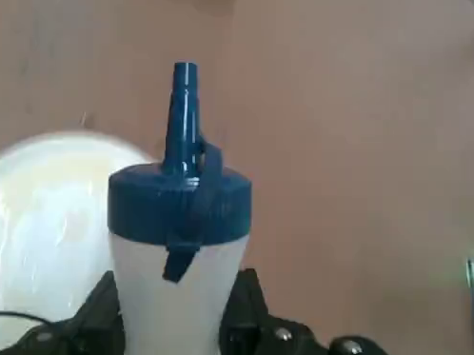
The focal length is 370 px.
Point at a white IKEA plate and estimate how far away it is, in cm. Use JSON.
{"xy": [23, 246], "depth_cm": 26.6}
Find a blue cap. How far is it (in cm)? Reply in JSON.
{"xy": [182, 204], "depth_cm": 10.2}
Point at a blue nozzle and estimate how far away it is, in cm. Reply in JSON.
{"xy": [184, 142], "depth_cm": 11.6}
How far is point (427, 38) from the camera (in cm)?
64.4
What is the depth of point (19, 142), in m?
0.289
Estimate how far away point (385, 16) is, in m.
0.597
